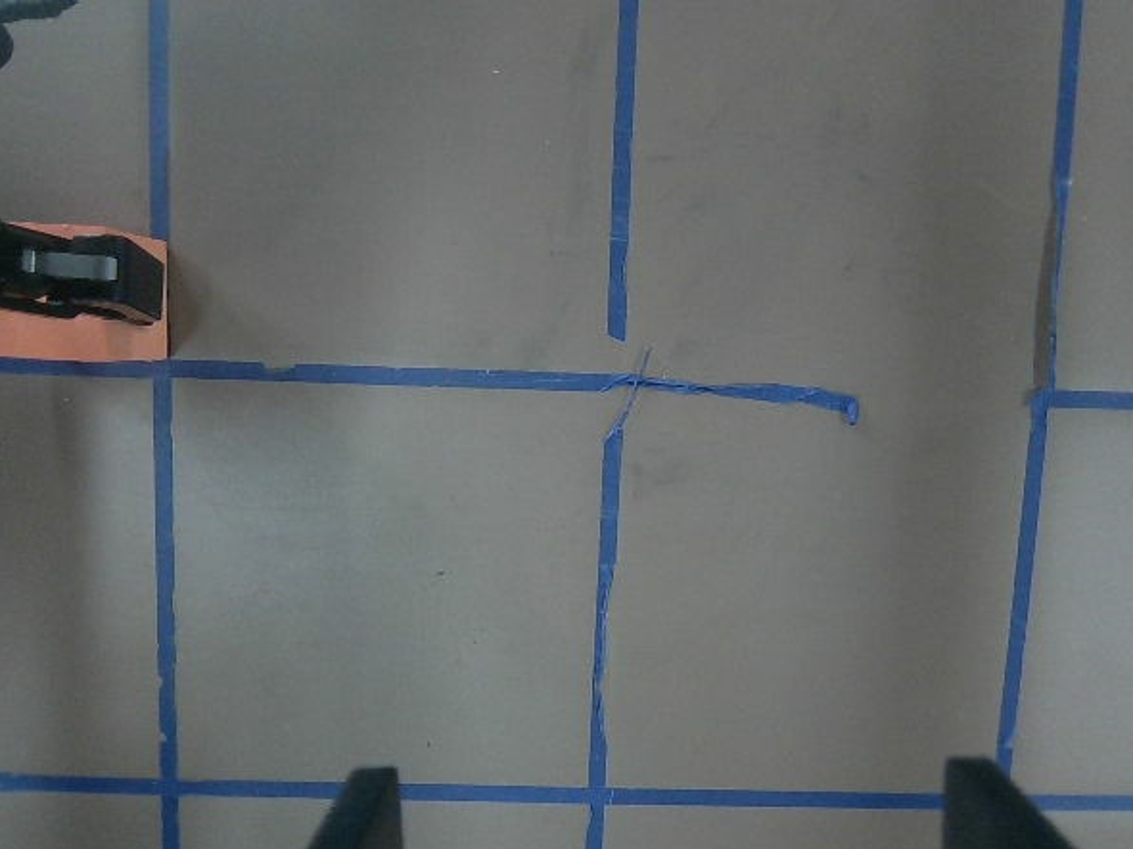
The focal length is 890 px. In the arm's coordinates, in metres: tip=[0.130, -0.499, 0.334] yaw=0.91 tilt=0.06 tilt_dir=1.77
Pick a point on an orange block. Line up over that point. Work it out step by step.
Orange block: pixel (87, 336)
Where the gripper would land: (603, 531)
Error right in the picture ≈ -0.260 m
Error up in the picture ≈ 0.112 m
Picture right, in the arm's axes = (cos(yaw), sin(yaw)) = (cos(0.91), sin(0.91)) = (0.614, 0.790)
Picture up, in the arm's axes = (-sin(yaw), cos(yaw)) = (-0.790, 0.614)
Move = error right * picture right + error up * picture up = -0.260 * (0.614, 0.790) + 0.112 * (-0.790, 0.614) = (-0.248, -0.137) m
New position = tip + move = (0.130, -0.499) + (-0.248, -0.137) = (-0.118, -0.636) m
Length of the move = sqrt((-0.248)^2 + (-0.137)^2) = 0.283 m
Lined up before the move (within 0.02 m)? 0.283 >= 0.02, so no
